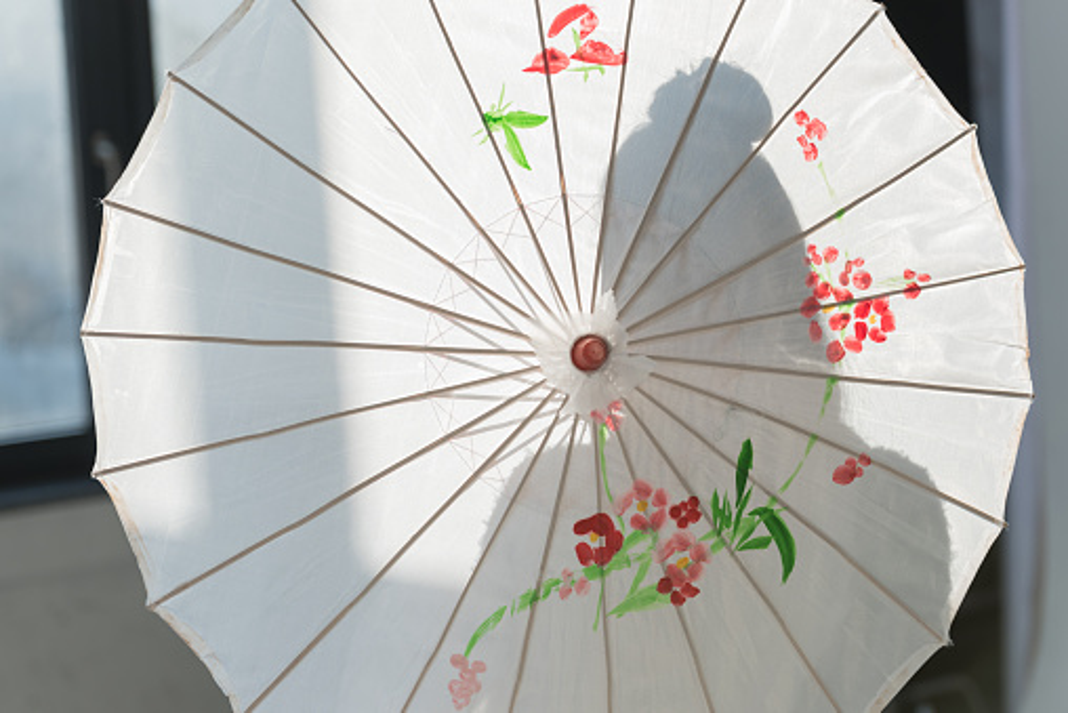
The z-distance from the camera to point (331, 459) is 5.3 ft.
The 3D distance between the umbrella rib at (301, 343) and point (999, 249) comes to 2.1 ft.
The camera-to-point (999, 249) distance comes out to 5.6 ft.
